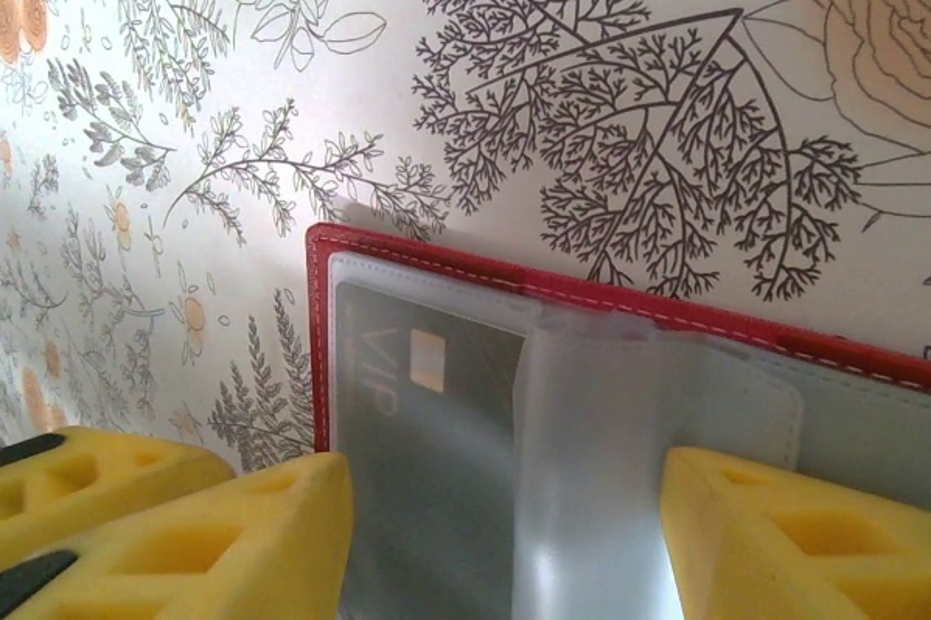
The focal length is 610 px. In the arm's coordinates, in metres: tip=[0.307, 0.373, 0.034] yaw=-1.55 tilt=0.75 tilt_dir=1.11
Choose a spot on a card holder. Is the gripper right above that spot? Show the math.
Card holder: pixel (622, 297)
Spot straight below the gripper: (532, 463)
Offset right in the picture ~ 0.009 m
Offset up in the picture ~ 0.027 m
Picture right, in the arm's axes = (cos(yaw), sin(yaw)) = (cos(-1.55), sin(-1.55)) = (0.021, -1.000)
Picture up, in the arm's axes = (-sin(yaw), cos(yaw)) = (1.000, 0.021)
Move = offset right * picture right + offset up * picture up = 0.009 * (0.021, -1.000) + 0.027 * (1.000, 0.021) = (0.027, -0.008) m
Goal = tip + move = (0.307, 0.373) + (0.027, -0.008) = (0.334, 0.365) m
Distance to move = sqrt(0.027**2 + (-0.008)**2) = 0.028 m
Lined up (within 0.02 m)? 0.028 >= 0.02, so no
